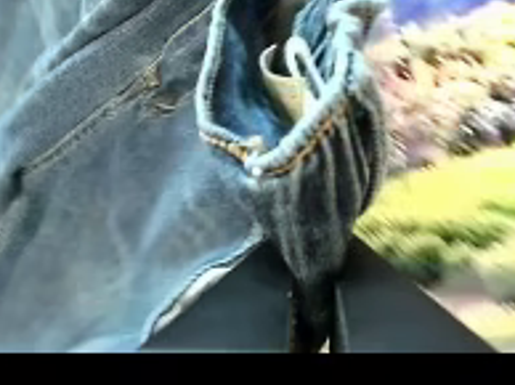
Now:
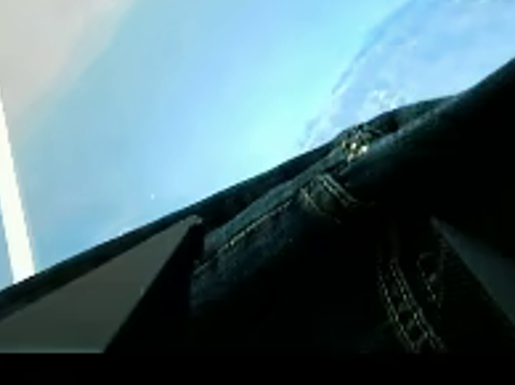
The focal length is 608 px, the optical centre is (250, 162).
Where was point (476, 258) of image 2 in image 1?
on the gripper
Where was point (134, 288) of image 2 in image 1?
on the gripper
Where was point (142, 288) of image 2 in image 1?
on the gripper
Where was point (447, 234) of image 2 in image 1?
on the gripper
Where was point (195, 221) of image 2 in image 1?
on the gripper
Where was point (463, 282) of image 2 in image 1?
on the gripper
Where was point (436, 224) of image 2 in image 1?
on the gripper
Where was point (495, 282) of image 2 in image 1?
on the gripper
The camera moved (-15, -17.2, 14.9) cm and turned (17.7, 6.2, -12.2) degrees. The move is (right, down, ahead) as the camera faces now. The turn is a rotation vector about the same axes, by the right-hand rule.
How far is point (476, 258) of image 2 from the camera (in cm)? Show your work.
Same point in image 1: it moves with the camera, so can't triangulate
Estimated depth ≈ 13.2 cm
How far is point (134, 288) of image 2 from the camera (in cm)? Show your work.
Same point in image 1: it moves with the camera, so can't triangulate
Estimated depth ≈ 11.7 cm
